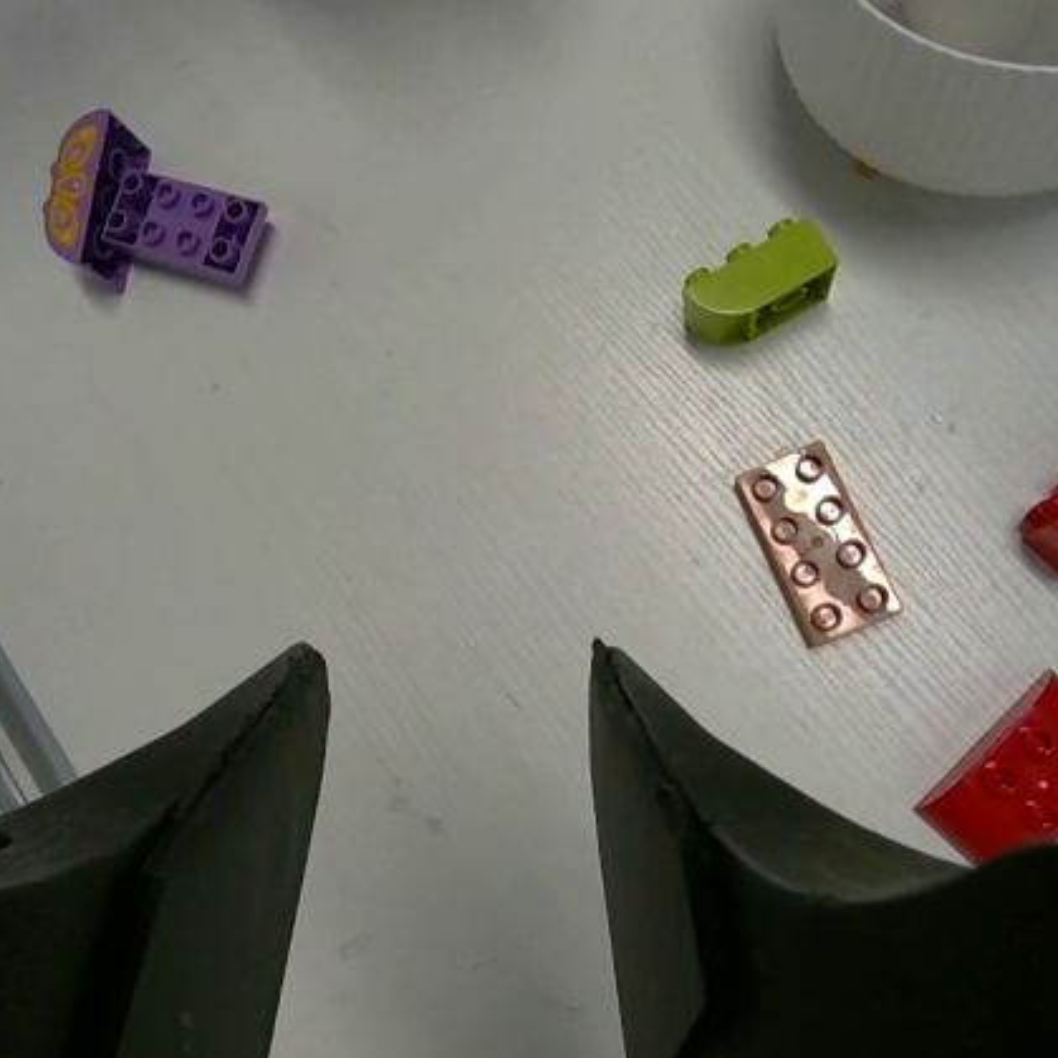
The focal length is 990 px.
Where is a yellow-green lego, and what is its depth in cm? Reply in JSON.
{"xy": [768, 281], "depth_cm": 32.3}
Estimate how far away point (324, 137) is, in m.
0.398
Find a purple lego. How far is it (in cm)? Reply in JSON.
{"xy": [102, 152], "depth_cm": 38.4}
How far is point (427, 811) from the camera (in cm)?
35.5
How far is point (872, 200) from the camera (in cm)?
35.1
